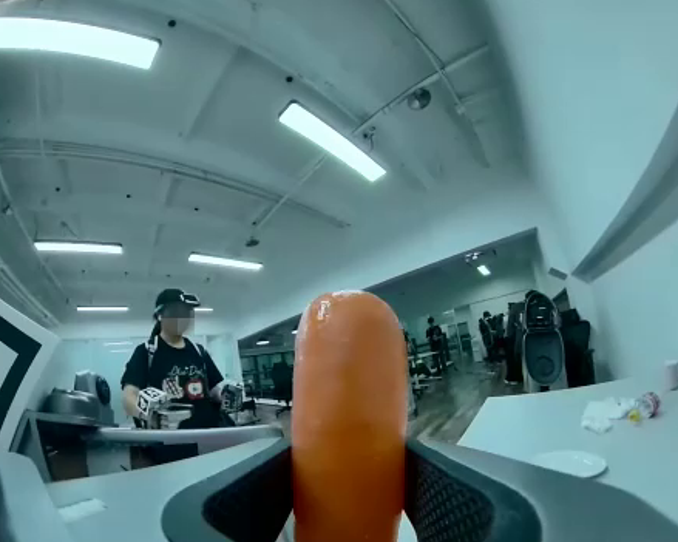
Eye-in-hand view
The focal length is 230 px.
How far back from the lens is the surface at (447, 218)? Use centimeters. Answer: The camera is 287.8 cm from the surface at (447, 218).
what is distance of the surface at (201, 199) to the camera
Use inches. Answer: Close to 117.6 in.
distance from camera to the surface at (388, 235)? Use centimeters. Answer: It's roughly 343.3 cm from the lens.
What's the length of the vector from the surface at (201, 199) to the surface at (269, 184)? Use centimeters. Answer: Close to 101.0 cm.
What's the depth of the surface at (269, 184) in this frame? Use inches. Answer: Approximately 113.0 in.
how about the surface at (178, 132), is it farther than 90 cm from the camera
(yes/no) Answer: Yes
